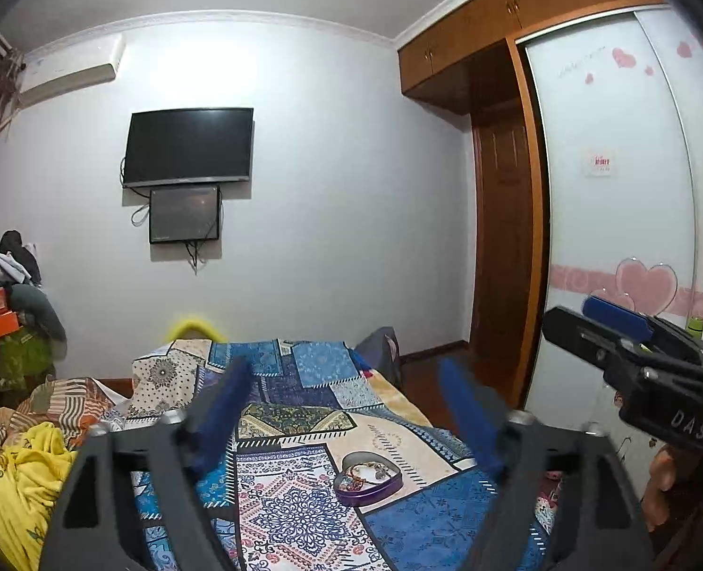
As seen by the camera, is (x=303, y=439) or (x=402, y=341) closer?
(x=303, y=439)

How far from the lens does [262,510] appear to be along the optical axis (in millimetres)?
313

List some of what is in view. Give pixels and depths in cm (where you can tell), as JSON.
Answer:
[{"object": "mounted TV", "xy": [190, 146], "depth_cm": 123.5}, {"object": "purple heart-shaped tin", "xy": [369, 479], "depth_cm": 36.6}, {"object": "wooden door", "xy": [503, 261], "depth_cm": 197.0}, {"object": "patterned bedspread", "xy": [295, 511], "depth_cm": 31.9}, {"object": "yellow cloth", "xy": [26, 488]}]

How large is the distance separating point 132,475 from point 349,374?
0.721 m

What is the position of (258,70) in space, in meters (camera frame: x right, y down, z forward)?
(-0.568, -1.327, 1.359)

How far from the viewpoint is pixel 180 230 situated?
1290 mm

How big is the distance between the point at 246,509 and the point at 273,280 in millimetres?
1404

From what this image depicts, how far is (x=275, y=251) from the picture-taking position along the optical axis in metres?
1.607

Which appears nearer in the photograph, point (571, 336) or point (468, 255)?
point (571, 336)

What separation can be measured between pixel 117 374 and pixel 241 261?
3.507 ft

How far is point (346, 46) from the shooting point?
5.123 ft

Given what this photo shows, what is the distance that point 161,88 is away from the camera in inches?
44.27

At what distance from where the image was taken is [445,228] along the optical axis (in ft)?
7.028

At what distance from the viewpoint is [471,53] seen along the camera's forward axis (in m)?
1.151

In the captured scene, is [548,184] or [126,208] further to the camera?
[126,208]

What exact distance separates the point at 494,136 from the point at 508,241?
2.760 ft

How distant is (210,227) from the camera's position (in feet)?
4.467

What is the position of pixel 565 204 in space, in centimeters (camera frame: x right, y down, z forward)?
(91.9, -34.3, 96.1)
